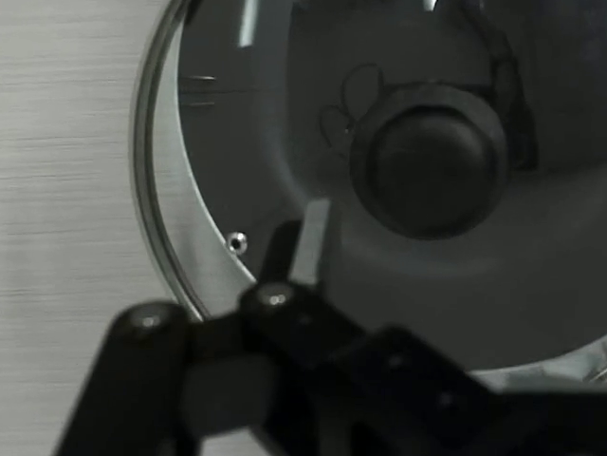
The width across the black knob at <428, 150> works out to 5.5 cm.
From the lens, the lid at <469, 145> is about 23.8 cm away.
